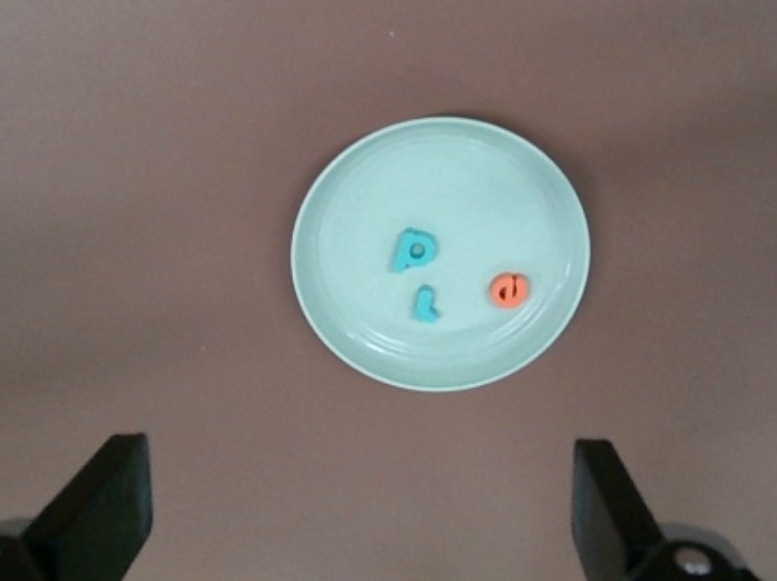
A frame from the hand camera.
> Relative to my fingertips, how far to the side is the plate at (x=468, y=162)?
4.8 cm to the right to line up with the plate at (x=468, y=162).
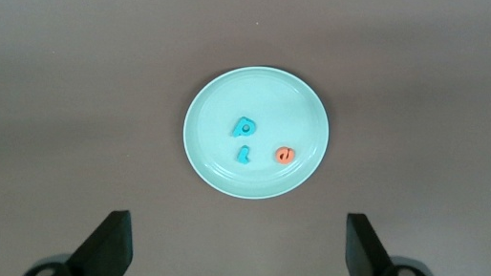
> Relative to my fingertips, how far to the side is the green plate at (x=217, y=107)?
5.4 cm to the left to line up with the green plate at (x=217, y=107).
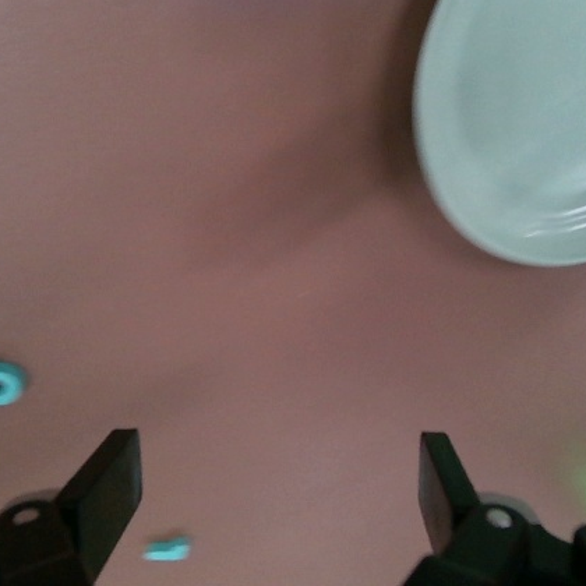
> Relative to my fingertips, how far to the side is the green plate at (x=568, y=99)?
14.1 cm to the right to line up with the green plate at (x=568, y=99).
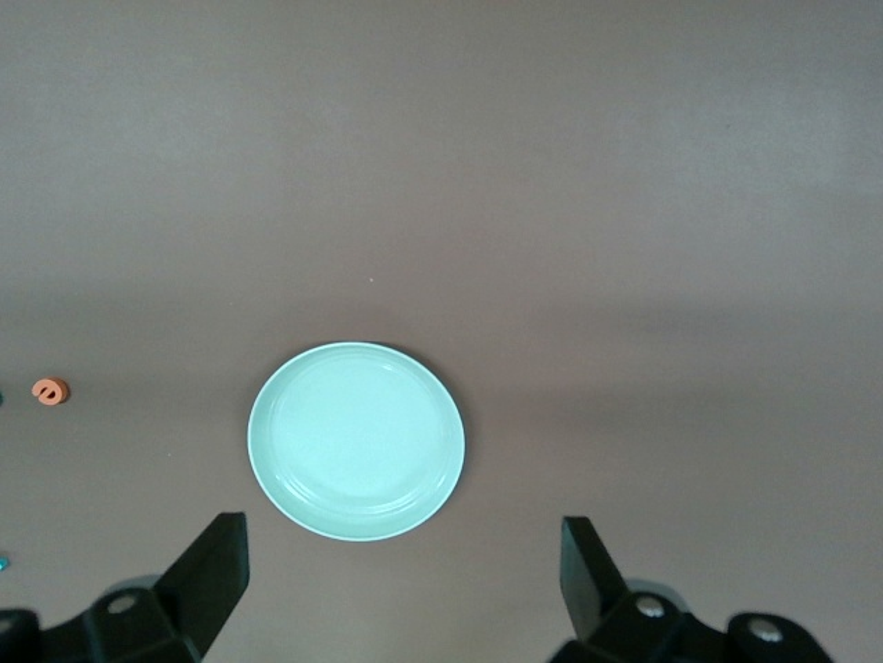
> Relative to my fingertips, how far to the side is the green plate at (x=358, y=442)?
6.9 cm to the left to line up with the green plate at (x=358, y=442).
